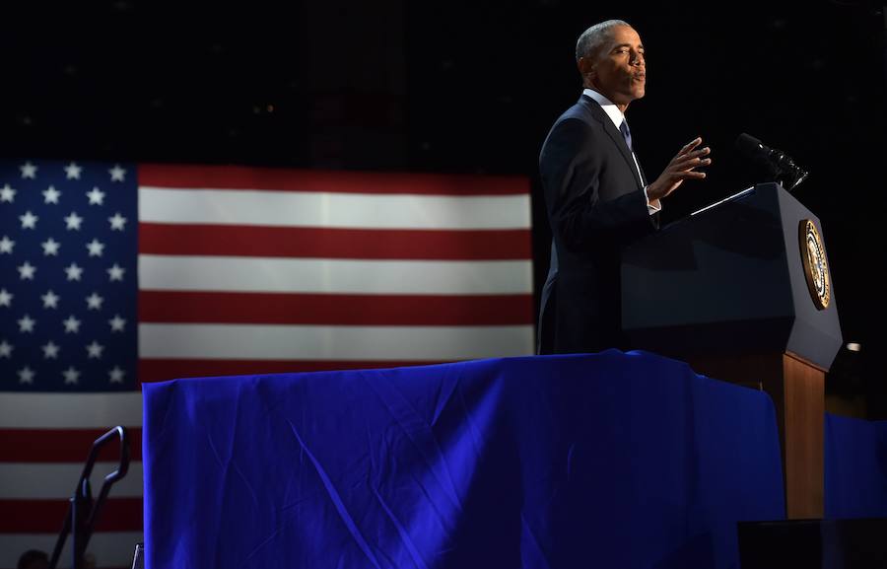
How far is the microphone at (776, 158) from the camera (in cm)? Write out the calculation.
Opposite edges: (739, 134), (800, 184)
True size across the line of sight ≈ 21.7 cm
Apparent size = √((800 − 739)² + (184 − 134)²) = 79 px
Focal length ≈ 3200 px
Distance from the camera = focal length × true size / apparent size = 3200 × 21.7 / 79 = 879.0 cm
